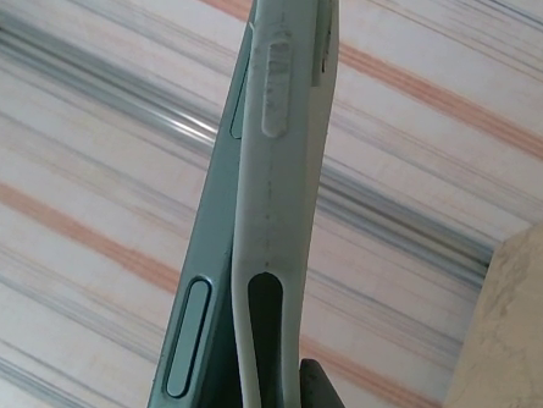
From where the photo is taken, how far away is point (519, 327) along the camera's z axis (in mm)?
567

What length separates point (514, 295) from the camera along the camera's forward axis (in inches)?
24.43

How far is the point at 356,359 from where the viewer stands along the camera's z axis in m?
0.73

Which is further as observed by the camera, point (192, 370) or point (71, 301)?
point (71, 301)

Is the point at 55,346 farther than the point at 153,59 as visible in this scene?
No

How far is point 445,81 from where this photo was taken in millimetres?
521

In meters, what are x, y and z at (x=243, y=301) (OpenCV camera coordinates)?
(-0.004, 0.015, 0.074)

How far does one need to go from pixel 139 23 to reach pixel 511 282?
0.63 metres

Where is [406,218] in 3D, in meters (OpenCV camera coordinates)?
(0.224, 0.023, 0.791)

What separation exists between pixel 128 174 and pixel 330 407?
787 millimetres

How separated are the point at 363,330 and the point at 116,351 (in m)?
0.38

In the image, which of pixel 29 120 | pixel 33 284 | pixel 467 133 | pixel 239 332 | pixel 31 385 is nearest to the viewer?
pixel 239 332

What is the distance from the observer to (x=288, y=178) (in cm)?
7.5

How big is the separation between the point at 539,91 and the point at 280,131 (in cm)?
48.7

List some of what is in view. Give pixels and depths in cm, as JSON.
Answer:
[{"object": "teal phone", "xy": [193, 323], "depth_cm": 8.6}, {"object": "white phone case", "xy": [278, 176], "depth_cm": 7.5}]

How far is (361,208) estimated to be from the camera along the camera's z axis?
0.80 metres

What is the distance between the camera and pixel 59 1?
0.75m

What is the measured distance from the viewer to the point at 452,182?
26.48 inches
